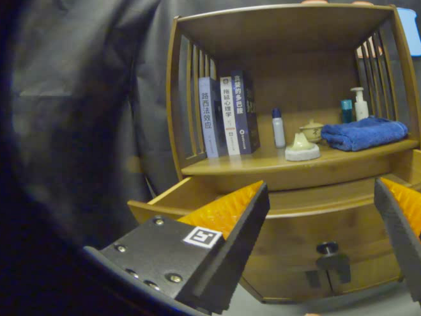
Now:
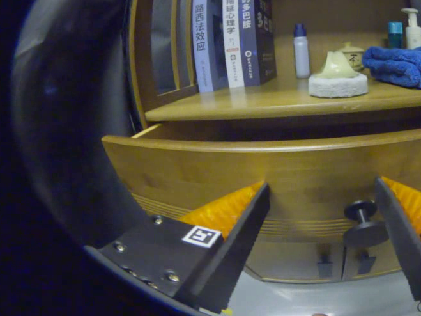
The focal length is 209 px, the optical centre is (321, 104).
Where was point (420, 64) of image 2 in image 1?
[350, 137]
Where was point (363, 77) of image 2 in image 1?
[317, 147]
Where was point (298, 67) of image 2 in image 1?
[276, 140]
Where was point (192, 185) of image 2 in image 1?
hidden
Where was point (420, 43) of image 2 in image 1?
[365, 114]
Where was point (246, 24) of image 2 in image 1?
[239, 110]
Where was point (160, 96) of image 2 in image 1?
[186, 160]
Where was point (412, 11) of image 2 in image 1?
[358, 90]
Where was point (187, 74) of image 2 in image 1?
[199, 144]
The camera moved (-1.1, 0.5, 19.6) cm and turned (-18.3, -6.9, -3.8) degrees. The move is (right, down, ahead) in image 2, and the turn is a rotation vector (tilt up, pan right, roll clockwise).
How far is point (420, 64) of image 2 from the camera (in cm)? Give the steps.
Same point in image 1: (350, 137)
Lens distortion: too large to triangulate
Estimated depth ≈ 25.4 cm
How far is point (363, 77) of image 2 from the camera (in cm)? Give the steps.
Same point in image 1: (317, 147)
Lens distortion: too large to triangulate
Estimated depth ≈ 26.3 cm
